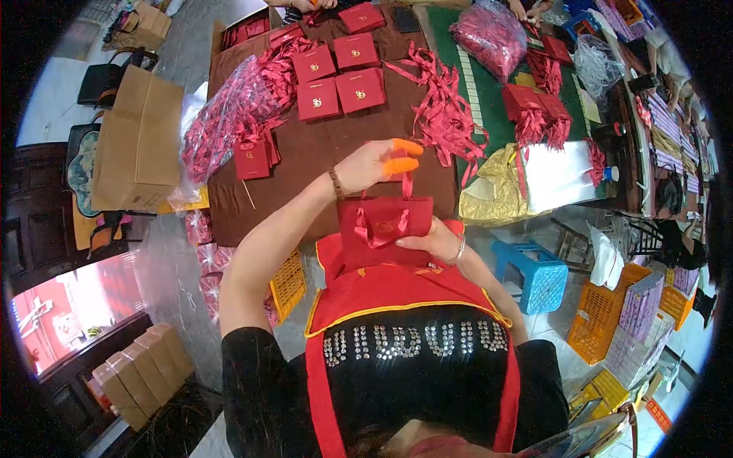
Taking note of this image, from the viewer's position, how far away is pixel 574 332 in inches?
52.66

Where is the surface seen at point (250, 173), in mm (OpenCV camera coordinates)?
(-435, -222, 785)

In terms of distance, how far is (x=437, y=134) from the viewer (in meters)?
0.744

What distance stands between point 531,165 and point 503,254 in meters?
0.623

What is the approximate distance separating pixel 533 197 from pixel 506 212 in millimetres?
145

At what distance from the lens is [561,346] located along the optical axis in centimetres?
141.5

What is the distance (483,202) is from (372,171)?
631 millimetres

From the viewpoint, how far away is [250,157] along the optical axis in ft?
2.494

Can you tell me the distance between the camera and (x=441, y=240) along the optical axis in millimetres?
348

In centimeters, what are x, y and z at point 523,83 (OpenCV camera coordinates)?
(65.0, -61.9, 66.3)

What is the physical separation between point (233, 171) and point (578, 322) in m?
2.601

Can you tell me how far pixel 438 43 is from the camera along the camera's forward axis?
26.25 inches

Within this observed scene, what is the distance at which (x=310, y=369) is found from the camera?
0.618 ft

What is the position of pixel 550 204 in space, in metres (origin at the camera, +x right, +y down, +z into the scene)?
(0.752, -0.116, 0.743)

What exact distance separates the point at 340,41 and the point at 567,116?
0.946m

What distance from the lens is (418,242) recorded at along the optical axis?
1.158ft

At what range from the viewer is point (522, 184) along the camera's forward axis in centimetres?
74.2

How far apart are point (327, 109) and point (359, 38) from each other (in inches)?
12.88
